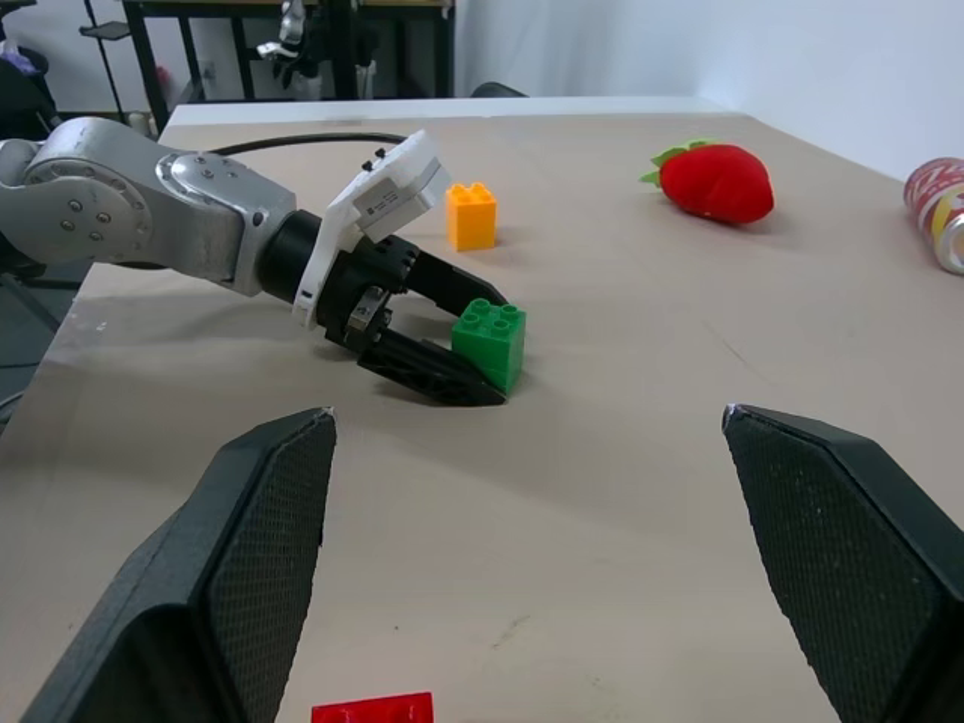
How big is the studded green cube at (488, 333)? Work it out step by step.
Actual span ≈ 3.8 cm
Edges: (462, 314), (522, 357)
Apparent span = √((522 - 462)² + (357 - 314)²) = 74 px
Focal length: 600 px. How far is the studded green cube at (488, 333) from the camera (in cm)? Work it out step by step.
Distance from the camera = focal length × actual span / apparent span = 600 × 3.8 / 74 = 30.8 cm
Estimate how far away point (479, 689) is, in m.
0.183
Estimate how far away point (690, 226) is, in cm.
49.4
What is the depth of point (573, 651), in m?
0.194
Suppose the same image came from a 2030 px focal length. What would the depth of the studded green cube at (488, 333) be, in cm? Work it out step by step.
Distance from the camera = focal length × actual span / apparent span = 2030 × 3.8 / 74 = 104.2 cm
